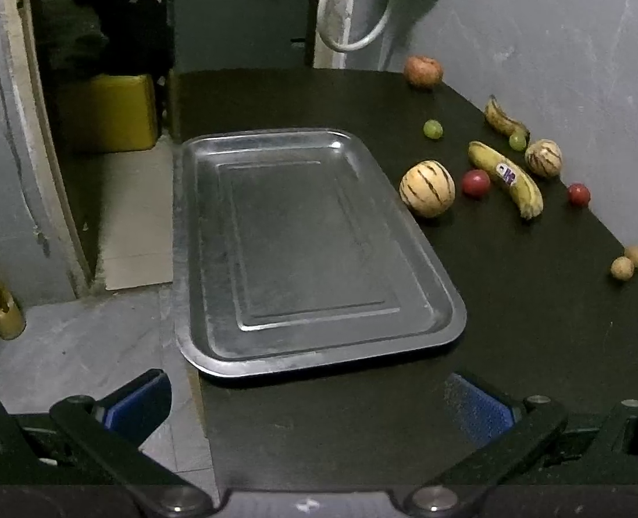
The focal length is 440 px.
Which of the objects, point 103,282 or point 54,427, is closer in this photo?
point 54,427

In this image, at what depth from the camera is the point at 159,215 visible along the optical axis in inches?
59.69

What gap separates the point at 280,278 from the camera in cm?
33.3

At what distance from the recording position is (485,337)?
0.311 meters

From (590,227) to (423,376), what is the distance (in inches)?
13.13

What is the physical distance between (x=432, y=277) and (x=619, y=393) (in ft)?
0.627

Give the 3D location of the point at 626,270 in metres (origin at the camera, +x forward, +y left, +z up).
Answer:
(0.364, -0.317, -0.010)

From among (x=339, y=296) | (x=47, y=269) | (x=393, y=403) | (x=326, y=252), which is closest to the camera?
(x=393, y=403)

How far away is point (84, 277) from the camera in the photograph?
1178 millimetres

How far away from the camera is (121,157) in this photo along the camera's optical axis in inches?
70.13

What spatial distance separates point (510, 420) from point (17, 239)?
1252 mm

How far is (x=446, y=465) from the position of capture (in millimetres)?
233

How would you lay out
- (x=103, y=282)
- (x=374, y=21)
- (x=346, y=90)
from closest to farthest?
1. (x=346, y=90)
2. (x=374, y=21)
3. (x=103, y=282)

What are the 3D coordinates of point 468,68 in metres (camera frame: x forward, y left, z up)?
(0.681, -0.265, 0.337)

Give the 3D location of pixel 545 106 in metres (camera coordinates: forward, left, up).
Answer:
(0.533, -0.325, 0.220)

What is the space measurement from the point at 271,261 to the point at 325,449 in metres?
0.160

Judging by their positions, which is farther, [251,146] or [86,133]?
[86,133]

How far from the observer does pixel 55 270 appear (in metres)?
1.104

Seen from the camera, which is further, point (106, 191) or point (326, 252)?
point (106, 191)

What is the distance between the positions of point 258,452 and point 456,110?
606 mm

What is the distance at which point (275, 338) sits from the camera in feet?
0.952

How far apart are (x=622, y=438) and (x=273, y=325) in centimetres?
24.8

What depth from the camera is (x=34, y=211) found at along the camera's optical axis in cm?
96.3
